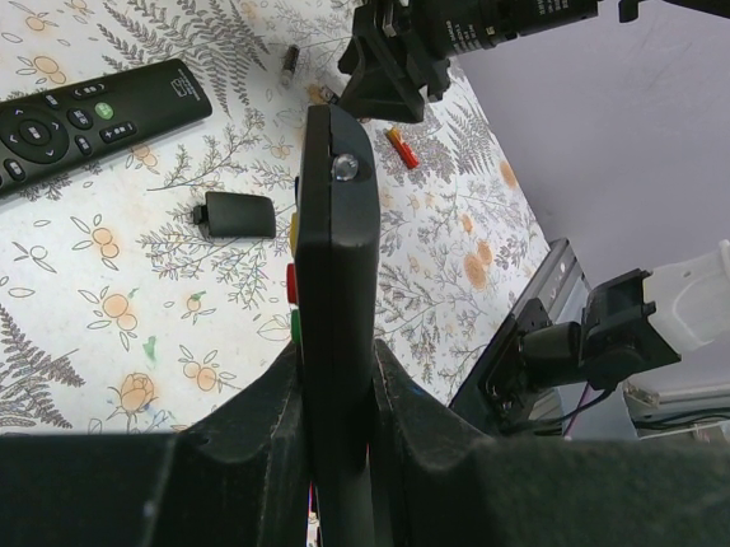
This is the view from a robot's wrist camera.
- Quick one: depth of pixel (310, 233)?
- 7.4 cm.
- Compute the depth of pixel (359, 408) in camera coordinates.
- 9.5 cm.
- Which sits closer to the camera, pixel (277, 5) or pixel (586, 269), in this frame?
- Pixel (277, 5).
